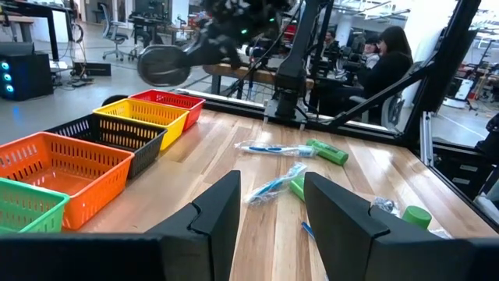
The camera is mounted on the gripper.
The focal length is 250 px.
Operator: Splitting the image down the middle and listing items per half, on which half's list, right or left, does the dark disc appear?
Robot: left
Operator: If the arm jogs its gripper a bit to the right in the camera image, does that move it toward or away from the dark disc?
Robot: away from
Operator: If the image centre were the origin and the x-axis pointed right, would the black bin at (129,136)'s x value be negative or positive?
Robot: negative
